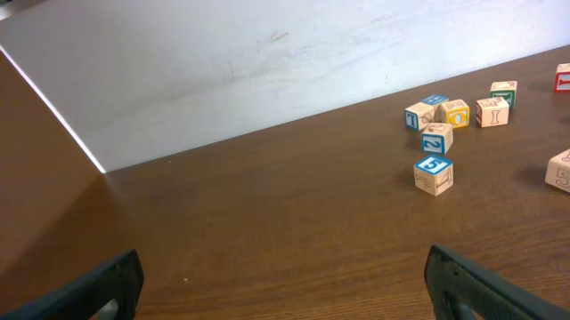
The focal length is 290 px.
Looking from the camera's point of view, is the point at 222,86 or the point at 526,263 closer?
the point at 526,263

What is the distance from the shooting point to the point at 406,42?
0.547 m

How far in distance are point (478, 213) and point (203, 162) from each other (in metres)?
0.478

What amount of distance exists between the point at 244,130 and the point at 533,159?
1.648 ft

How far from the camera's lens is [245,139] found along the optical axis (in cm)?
62.6

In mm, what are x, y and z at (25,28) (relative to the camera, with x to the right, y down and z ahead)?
(-505, -256, 556)

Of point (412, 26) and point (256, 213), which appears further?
point (412, 26)

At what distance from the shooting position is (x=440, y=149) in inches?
14.96

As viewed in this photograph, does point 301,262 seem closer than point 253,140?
Yes

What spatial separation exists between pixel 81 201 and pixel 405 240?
65.7cm

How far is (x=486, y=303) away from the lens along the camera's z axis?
6.7cm

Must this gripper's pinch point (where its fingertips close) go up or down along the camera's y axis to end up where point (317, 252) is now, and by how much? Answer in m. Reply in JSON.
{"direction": "down", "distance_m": 0.065}

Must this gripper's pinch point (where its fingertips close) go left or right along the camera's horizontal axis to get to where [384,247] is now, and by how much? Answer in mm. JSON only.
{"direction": "right", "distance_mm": 100}

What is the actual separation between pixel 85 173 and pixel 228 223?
1.595 ft

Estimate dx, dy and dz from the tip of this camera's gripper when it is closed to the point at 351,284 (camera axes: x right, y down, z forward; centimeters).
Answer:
(6.2, 8.2, 17.2)

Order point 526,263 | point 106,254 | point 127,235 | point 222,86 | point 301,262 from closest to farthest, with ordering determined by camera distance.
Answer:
point 526,263, point 301,262, point 106,254, point 127,235, point 222,86

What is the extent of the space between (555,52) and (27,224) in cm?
103.2

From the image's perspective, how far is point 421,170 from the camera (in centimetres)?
32.6

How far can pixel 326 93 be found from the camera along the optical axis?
23.84 inches

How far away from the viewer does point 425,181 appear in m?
0.329

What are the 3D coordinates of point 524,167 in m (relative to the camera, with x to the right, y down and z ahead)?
(0.267, 0.008, 0.321)

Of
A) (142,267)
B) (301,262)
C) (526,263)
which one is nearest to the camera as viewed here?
(526,263)

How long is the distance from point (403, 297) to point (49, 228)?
0.645 metres

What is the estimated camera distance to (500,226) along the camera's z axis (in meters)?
0.270

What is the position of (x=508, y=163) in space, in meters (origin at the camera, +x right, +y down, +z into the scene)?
(0.259, 0.003, 0.334)

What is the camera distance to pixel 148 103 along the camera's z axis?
2.055ft

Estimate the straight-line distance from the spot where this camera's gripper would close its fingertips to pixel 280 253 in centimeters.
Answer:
24.1
